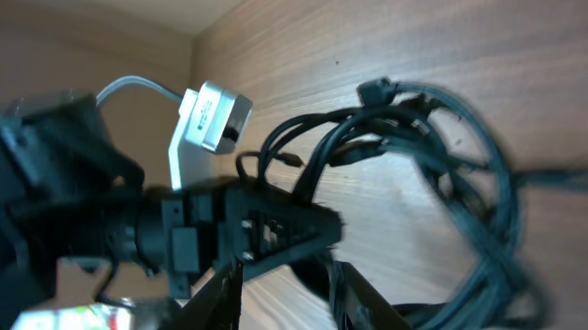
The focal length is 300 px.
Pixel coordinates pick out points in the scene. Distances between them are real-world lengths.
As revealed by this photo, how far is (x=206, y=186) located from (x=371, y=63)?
0.30m

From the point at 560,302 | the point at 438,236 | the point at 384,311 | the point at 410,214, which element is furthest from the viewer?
the point at 410,214

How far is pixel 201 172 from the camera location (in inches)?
8.21

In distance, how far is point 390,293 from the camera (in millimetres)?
355

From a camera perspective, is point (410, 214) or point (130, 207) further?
point (410, 214)

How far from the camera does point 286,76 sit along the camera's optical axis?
0.54 m

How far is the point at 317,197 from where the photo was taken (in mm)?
459

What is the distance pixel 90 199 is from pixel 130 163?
0.03 meters

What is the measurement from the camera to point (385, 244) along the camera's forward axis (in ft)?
1.20

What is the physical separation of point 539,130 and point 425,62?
134 mm

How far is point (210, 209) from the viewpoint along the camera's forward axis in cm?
17.4

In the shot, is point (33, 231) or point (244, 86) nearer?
point (33, 231)

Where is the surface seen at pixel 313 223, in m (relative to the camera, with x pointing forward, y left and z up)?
(0.197, -0.012, -0.038)

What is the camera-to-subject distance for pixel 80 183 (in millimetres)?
186

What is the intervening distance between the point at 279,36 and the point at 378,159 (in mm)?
326

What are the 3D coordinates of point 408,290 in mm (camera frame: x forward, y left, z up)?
(338, -128, -140)

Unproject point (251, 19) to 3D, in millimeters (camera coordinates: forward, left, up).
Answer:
(651, 92, 316)

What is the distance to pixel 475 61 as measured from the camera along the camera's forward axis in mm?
301

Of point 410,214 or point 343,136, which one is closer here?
point 343,136

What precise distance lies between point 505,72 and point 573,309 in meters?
0.20

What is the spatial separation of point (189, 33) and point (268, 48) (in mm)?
420

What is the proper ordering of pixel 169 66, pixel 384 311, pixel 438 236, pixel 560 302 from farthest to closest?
1. pixel 169 66
2. pixel 438 236
3. pixel 560 302
4. pixel 384 311

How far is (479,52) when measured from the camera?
298 mm
